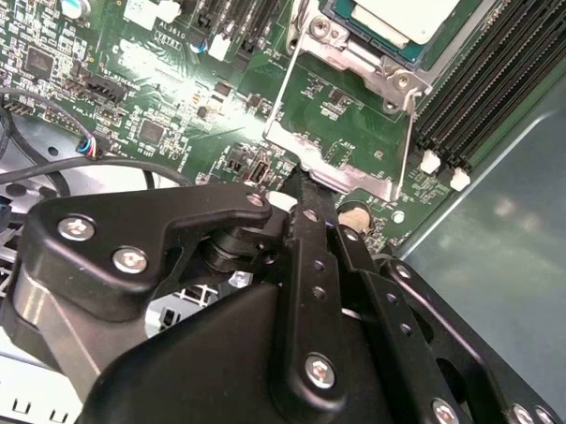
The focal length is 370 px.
### Estimate the camera's range to the spot at pixel column 81, row 188. Measure in inches.
9.1 inches

### Estimate the camera's range to the spot at pixel column 290, row 341. Measure in inches.
2.6 inches

### Estimate the camera's range to the spot at pixel column 561, row 201. Measure in inches.
6.1 inches

